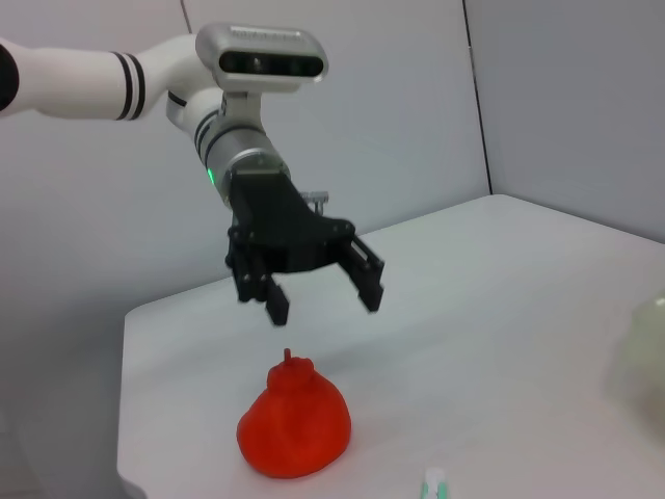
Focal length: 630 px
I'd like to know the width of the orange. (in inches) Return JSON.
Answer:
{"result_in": 2.9}
